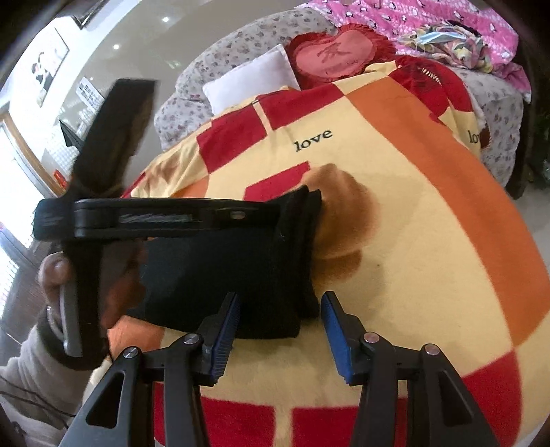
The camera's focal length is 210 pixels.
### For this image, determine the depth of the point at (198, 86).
About 769 mm.

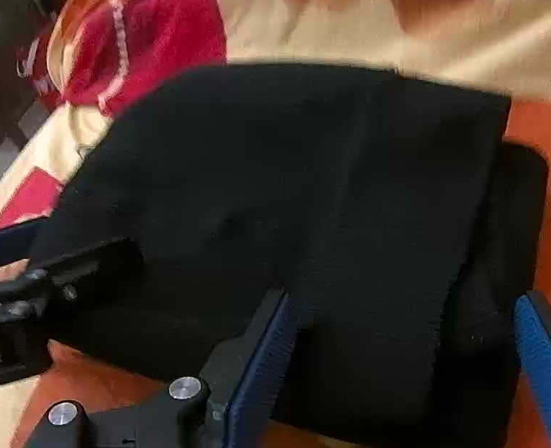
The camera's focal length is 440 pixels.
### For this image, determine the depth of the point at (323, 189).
About 156 mm.

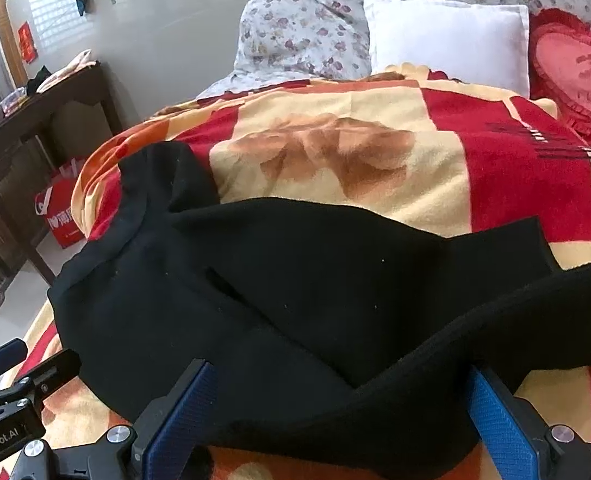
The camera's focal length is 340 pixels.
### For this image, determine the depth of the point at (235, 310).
About 228 mm.

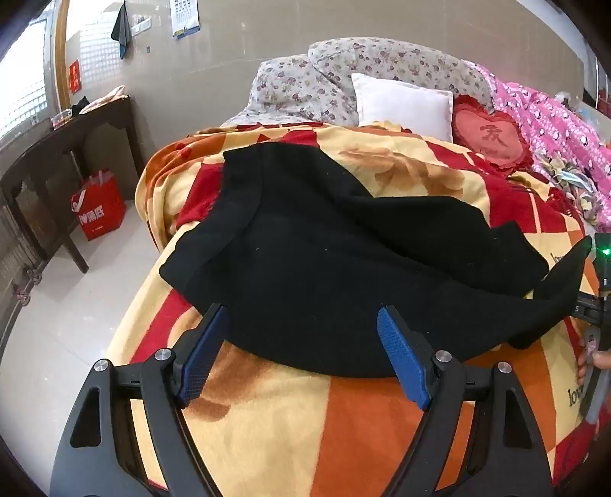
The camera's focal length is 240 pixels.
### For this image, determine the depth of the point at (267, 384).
About 161 mm.

